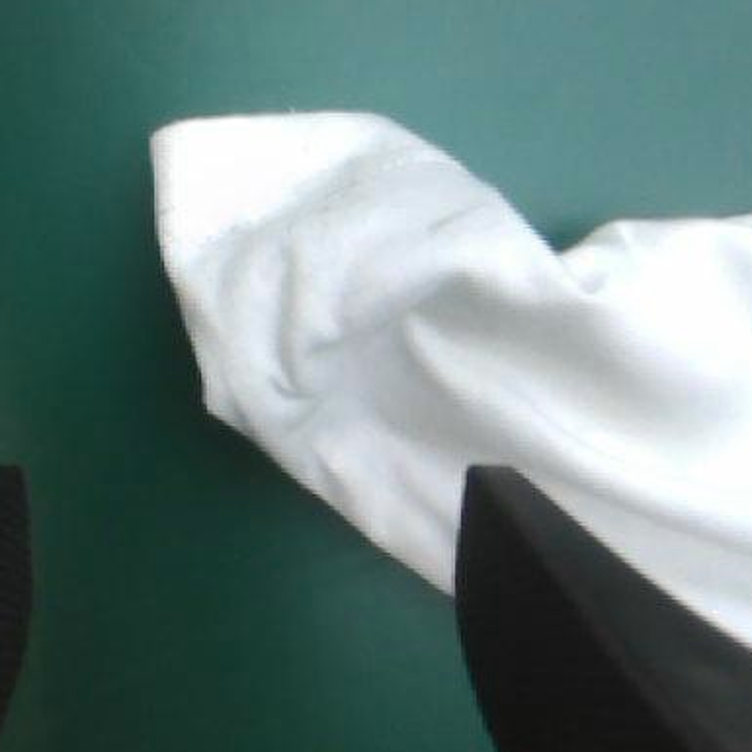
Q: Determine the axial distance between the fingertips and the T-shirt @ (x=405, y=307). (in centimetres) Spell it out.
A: Six centimetres
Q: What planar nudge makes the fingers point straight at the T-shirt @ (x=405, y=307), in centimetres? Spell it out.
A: Right: three centimetres, then up: zero centimetres
